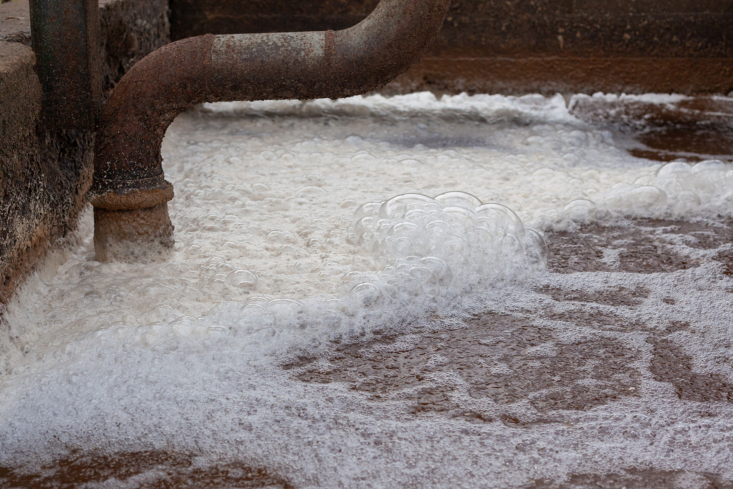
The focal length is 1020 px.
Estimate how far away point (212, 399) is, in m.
1.948
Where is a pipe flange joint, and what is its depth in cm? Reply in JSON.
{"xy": [130, 193], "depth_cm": 224.7}
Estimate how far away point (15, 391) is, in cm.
192.9
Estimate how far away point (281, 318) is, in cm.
215.0
